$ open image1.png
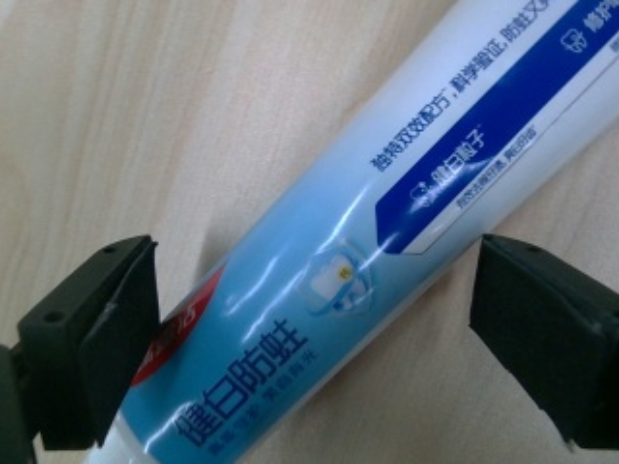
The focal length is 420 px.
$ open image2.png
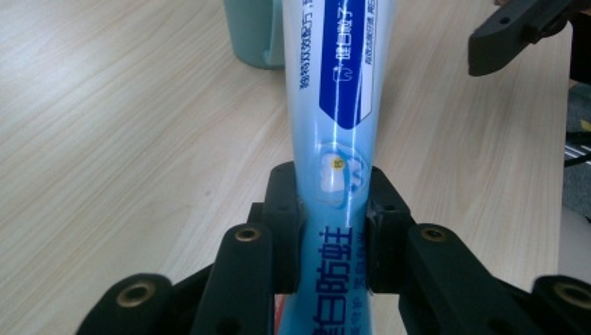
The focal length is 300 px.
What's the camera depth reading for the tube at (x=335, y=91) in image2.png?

Close to 7.8 cm.

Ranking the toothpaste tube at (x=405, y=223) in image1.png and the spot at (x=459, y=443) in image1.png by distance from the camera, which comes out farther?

I'd go with the spot at (x=459, y=443) in image1.png.

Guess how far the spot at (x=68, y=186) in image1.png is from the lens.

13.1 cm.

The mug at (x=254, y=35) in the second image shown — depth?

Around 23.7 cm.

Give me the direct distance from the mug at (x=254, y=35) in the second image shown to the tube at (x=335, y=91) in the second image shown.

Roughly 18.5 cm.

